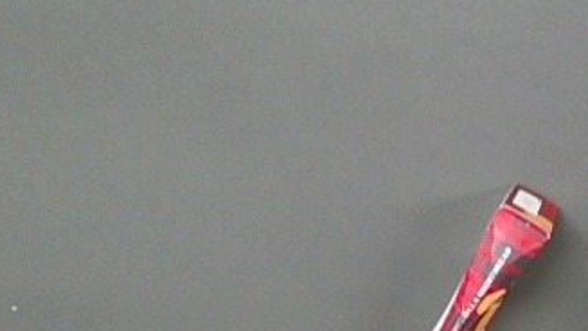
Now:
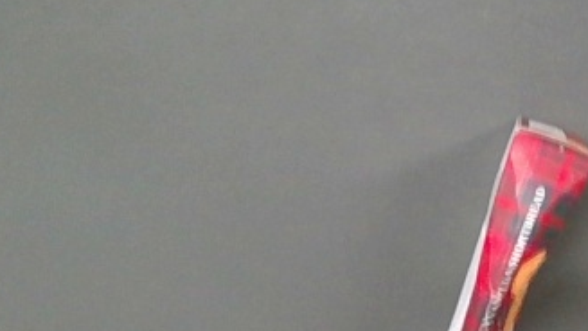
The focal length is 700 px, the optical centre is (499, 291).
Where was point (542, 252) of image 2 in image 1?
[502, 290]
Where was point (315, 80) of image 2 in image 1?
[376, 127]
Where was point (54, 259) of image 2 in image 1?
[168, 213]
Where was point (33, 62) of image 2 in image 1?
[183, 76]
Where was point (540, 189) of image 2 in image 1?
[507, 249]
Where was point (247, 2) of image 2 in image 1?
[339, 65]
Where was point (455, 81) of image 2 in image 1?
[475, 148]
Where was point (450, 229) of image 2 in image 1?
[451, 250]
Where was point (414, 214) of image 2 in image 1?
[428, 235]
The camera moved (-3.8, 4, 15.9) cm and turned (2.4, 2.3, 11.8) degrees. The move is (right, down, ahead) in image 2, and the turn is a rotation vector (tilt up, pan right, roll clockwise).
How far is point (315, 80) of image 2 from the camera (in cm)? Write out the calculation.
In image 1: (376, 127)
Lens distortion: small
With the camera's turn undone = (376, 127) rotated by (-2.4, -2.3, -11.8) degrees = (320, 188)
Disparity in y = 188 − 80 = 108 px
Pixels from centre = 188 − 291 = -103 px
Depth = (focal length × move down − pixels from centre × move ahead) / disparity = (700 × 4 − (-103) × 15.9) / 108 = (2800 − (-1637.7)) / 108 = 4437.7 / 108 = 41.1 cm
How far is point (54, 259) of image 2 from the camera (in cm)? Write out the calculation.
In image 1: (168, 213)
Lens distortion: small
With the camera's turn undone = (168, 213) rotated by (-2.4, -2.3, -11.8) degrees = (128, 315)
Disparity in x = 128 − 54 = 74 px
Pixels from centre = 128 − 499 = -371 px
Depth = (focal length × move right − pixels from centre × move ahead) / disparity = (700 × (-3.8) − (-371) × 15.9) / 74 = (-2660 − (-5898.9)) / 74 = 3238.9 / 74 = 43.8 cm
